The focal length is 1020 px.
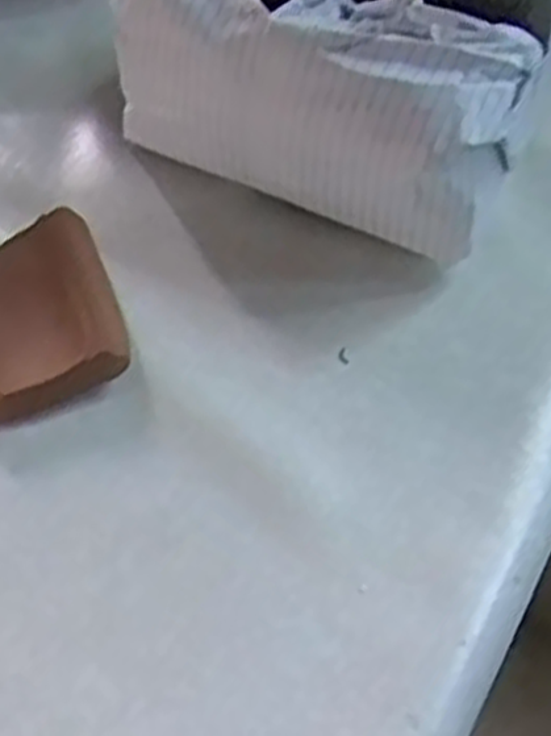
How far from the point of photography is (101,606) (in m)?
0.408

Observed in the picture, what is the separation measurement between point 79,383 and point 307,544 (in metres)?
0.123

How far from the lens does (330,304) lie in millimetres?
492

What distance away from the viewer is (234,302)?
1.633 feet

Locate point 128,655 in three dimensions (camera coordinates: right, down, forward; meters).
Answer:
(-0.059, 0.114, 0.397)

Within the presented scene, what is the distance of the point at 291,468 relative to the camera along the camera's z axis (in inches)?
17.54

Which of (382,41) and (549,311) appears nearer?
(382,41)

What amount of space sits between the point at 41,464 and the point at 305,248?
17.0cm

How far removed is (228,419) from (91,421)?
0.061 m

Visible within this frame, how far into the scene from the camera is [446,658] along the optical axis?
0.398 meters

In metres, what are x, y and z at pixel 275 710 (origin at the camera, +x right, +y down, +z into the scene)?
(0.000, 0.131, 0.383)

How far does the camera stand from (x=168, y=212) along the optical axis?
0.526m

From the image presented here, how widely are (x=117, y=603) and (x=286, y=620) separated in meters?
0.069

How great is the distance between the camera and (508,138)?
0.453 m

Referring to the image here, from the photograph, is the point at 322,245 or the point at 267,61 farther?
the point at 322,245

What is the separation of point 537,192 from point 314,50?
0.150 metres

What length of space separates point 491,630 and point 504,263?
0.600 ft

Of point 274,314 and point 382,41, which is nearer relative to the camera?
point 382,41

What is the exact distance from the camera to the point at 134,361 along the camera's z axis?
1.532 feet

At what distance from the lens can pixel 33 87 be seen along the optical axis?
0.561 meters

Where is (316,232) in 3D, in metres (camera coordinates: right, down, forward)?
(0.020, -0.066, 0.513)
